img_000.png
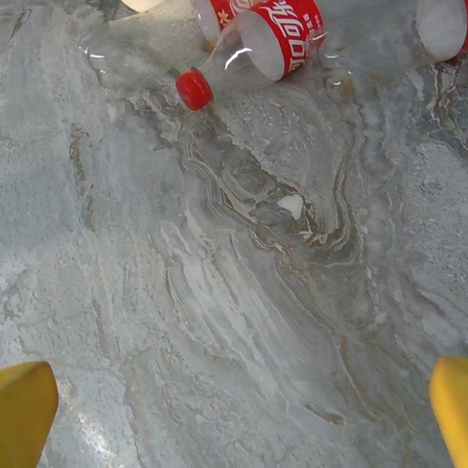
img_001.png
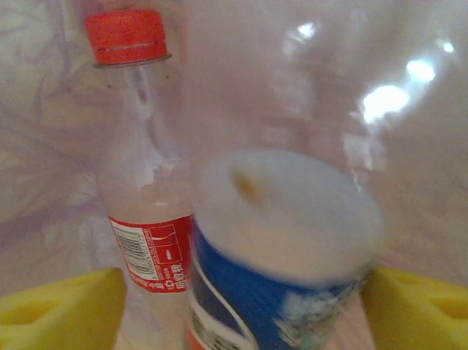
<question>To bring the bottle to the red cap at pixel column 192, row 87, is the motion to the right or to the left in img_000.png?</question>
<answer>left</answer>
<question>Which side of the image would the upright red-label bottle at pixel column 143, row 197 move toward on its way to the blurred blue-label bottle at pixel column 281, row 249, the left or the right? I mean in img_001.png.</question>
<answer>right</answer>
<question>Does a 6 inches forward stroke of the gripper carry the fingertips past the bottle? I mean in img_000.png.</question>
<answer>no</answer>
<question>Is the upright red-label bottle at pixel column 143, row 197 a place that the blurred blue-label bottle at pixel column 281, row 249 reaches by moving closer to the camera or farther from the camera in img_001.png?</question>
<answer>farther</answer>
